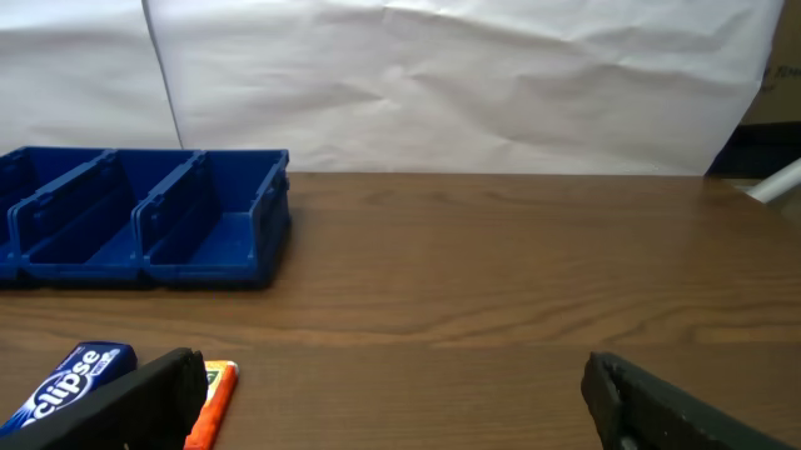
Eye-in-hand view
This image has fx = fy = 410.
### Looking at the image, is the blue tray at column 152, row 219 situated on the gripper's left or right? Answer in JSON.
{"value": "left"}

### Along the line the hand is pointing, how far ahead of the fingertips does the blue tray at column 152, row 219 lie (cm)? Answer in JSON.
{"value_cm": 23.4}

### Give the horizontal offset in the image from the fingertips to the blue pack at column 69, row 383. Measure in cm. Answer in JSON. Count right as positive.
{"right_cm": -20.6}

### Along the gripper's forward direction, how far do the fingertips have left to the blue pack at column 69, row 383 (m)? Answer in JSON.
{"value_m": 0.099}

